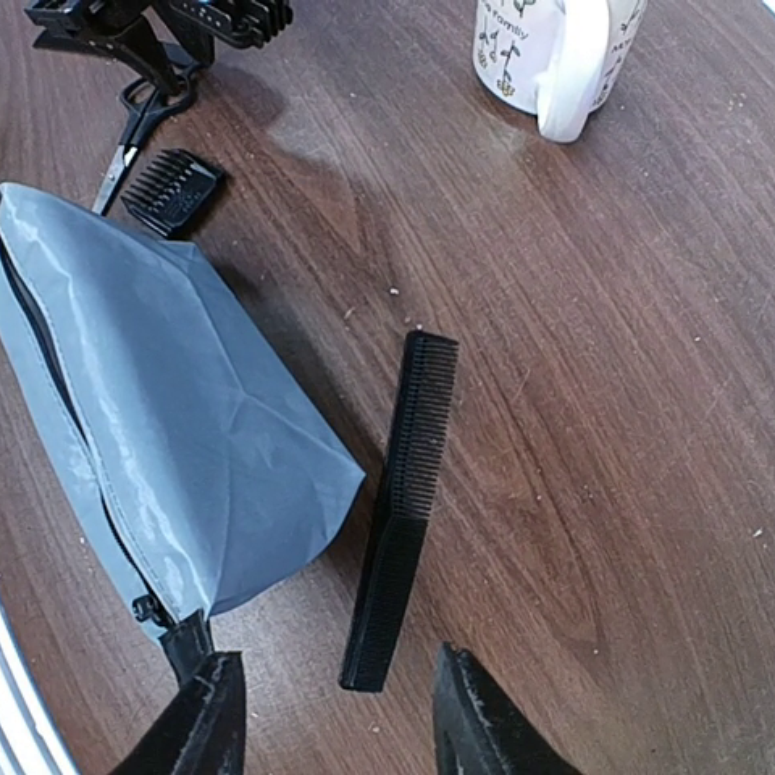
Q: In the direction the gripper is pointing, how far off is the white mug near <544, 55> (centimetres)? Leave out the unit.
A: 20.9
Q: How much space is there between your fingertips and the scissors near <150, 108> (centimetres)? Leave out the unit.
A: 33.8
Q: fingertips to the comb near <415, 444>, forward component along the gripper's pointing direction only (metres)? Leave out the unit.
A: 0.153
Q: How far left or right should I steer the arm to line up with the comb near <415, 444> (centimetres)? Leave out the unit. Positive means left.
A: -3.7
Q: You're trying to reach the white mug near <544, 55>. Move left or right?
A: right
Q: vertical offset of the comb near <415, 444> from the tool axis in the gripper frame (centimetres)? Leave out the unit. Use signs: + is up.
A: -3.8
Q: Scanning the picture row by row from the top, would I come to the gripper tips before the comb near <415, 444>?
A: no
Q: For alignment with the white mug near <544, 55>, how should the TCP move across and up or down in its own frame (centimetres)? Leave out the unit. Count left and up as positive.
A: (-10.5, 14.6)
